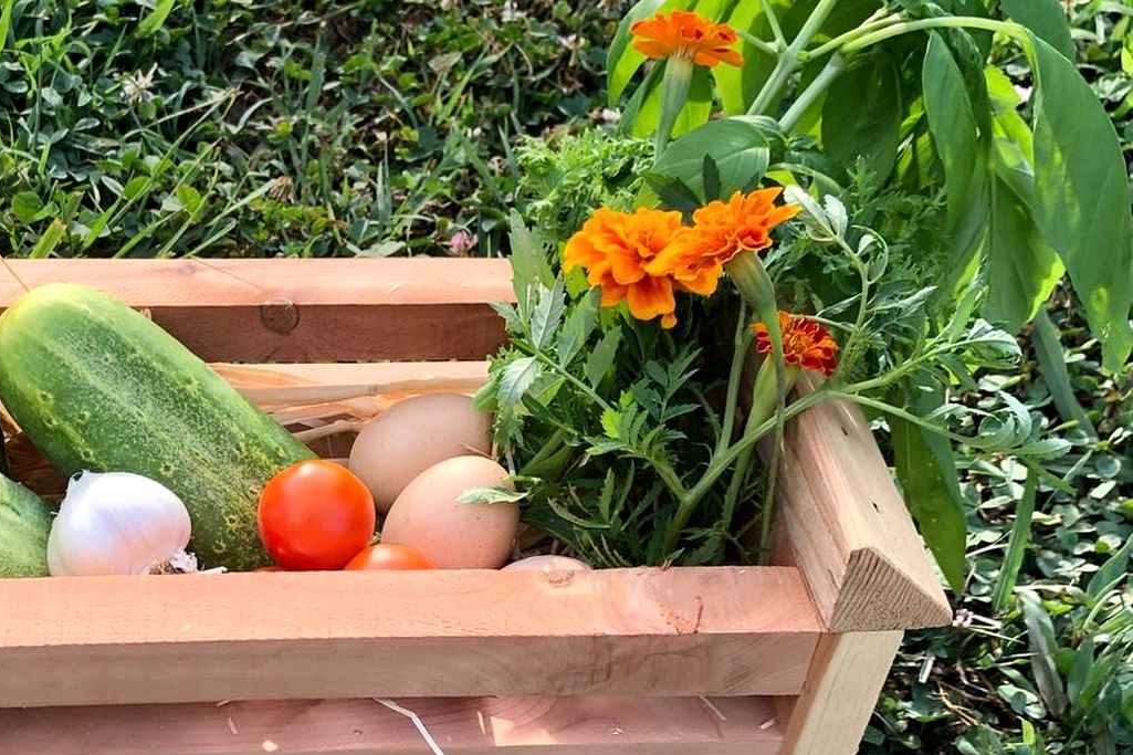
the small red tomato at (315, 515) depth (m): 0.903
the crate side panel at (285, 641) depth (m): 0.821
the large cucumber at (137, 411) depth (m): 0.929
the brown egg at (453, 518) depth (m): 0.920
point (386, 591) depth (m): 0.831
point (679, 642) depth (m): 0.836
